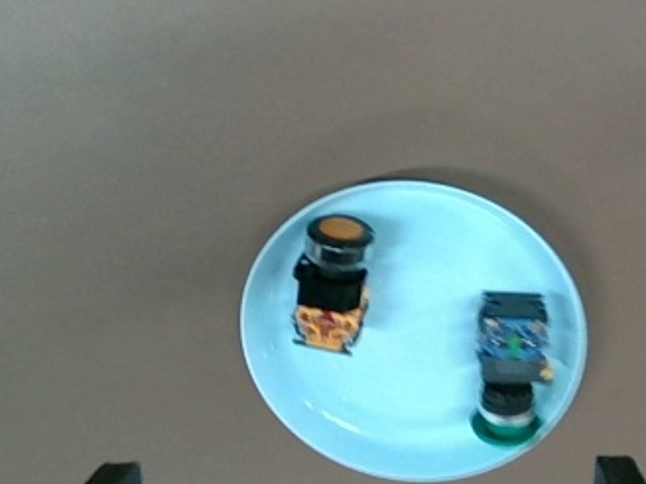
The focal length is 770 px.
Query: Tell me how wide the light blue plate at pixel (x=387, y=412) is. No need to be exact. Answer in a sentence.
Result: Width-wise, the light blue plate at pixel (x=387, y=412) comes in at 18 centimeters.
